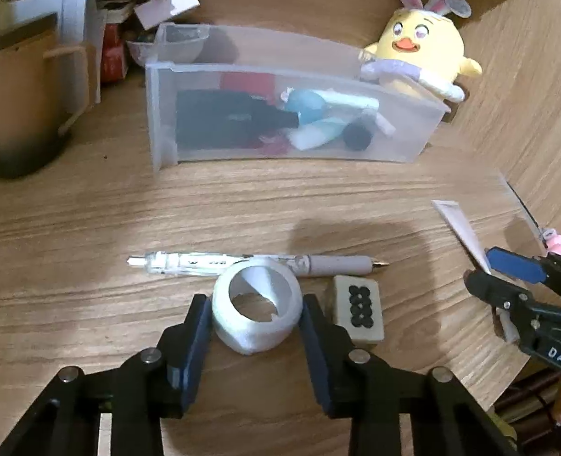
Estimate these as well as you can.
### Along the viewing direction, how far away is the pen at x=183, y=261? [mm] Return JSON.
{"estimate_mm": 130}

### Along the viewing direction, how far away is the spot at x=390, y=323? [mm] Return JSON.
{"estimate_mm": 143}

### Along the viewing direction, how far away is the spot at x=139, y=318? [mm] Return JSON.
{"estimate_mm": 115}

### Along the viewing direction, how far away is the wooden desk at x=72, y=247? [mm] Return JSON.
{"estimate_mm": 128}

### Along the viewing direction, how far away is the white tape roll at x=251, y=336? [mm] Return JSON.
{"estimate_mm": 101}

